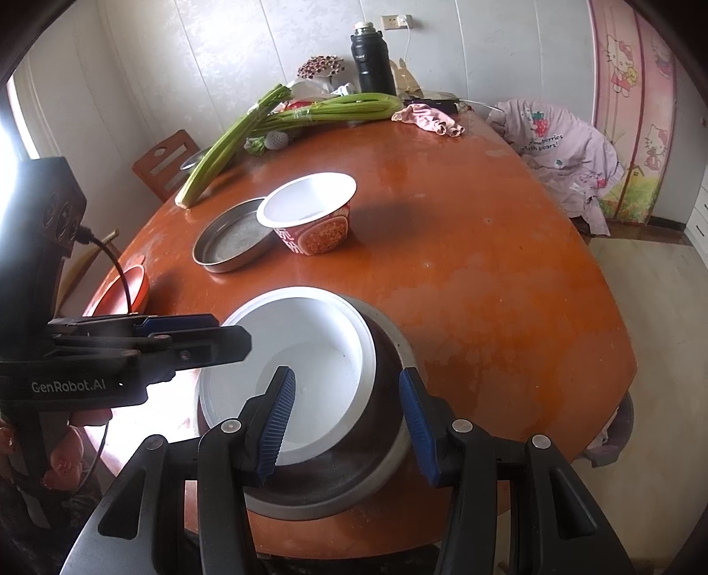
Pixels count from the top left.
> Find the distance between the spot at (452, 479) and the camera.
6 centimeters
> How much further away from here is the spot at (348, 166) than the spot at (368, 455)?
30 centimeters
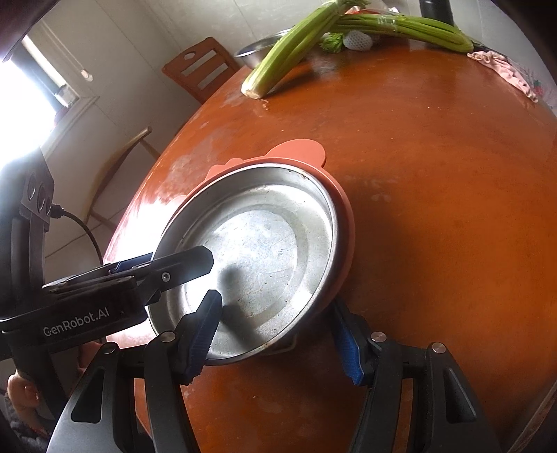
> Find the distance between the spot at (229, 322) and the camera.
12 centimeters
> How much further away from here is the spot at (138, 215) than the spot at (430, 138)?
13 centimeters
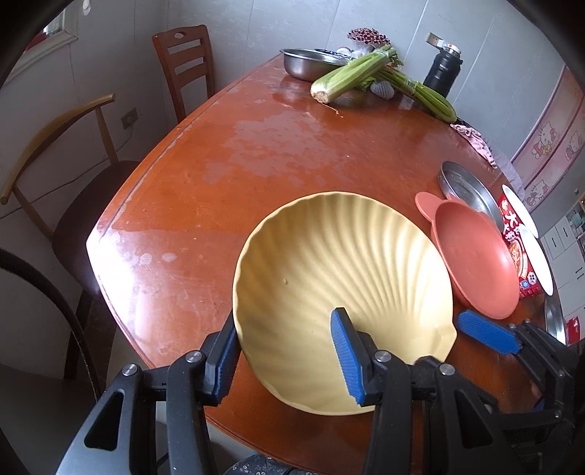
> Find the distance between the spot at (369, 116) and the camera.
33 centimeters
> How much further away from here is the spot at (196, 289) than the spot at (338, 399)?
3 centimeters
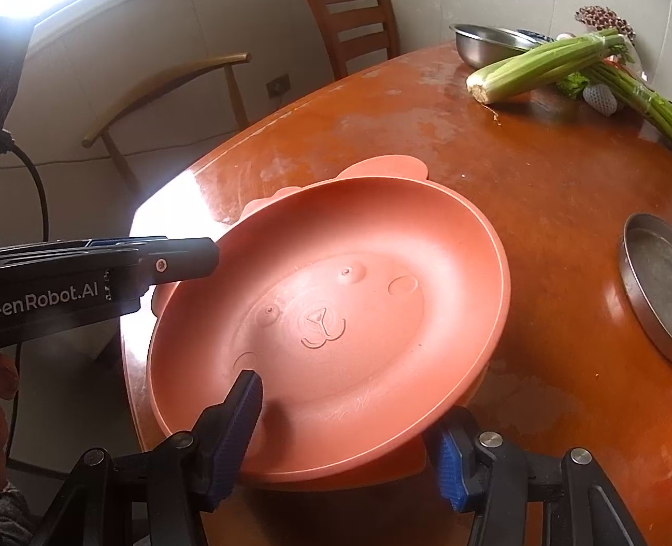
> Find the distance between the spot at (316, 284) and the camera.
15 centimeters
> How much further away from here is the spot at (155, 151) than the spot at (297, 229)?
61 centimeters
